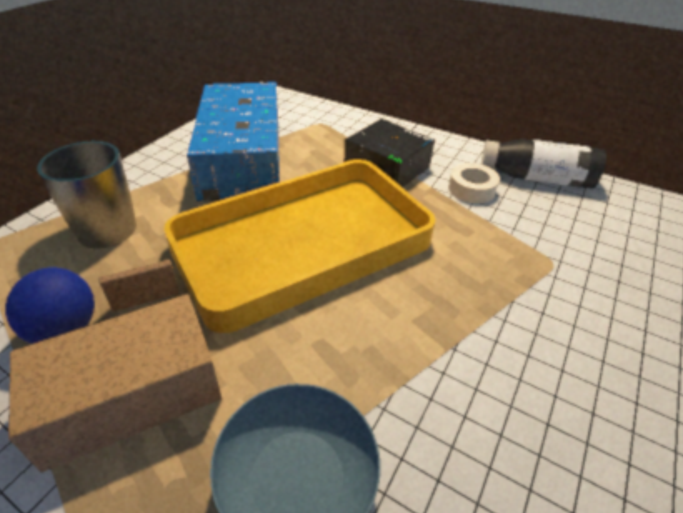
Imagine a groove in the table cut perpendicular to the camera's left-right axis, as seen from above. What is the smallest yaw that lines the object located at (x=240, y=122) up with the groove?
about 8°

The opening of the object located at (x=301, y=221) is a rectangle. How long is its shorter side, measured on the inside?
about 12.5 centimetres

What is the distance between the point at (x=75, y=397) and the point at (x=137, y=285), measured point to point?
about 11.7 centimetres

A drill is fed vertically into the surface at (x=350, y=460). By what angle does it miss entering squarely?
about 30°

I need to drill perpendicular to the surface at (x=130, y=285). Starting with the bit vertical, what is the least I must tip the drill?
about 89°

